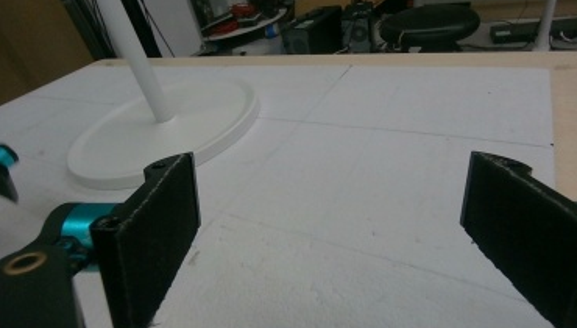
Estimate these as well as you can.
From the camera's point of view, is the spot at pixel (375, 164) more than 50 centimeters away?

No.

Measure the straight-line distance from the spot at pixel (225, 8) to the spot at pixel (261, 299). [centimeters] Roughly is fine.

326 centimeters.

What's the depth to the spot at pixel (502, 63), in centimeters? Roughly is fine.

34 centimeters.

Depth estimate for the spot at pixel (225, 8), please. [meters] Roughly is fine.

3.03 meters.

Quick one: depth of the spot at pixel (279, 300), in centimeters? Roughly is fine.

18 centimeters.

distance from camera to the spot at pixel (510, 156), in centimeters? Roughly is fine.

22 centimeters.

